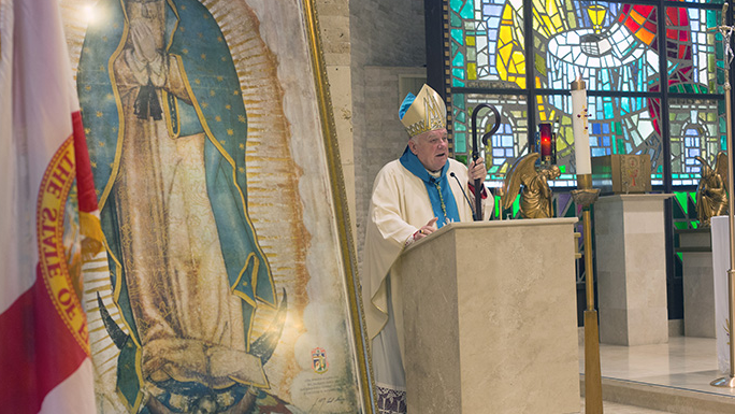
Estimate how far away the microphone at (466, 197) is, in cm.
440.6
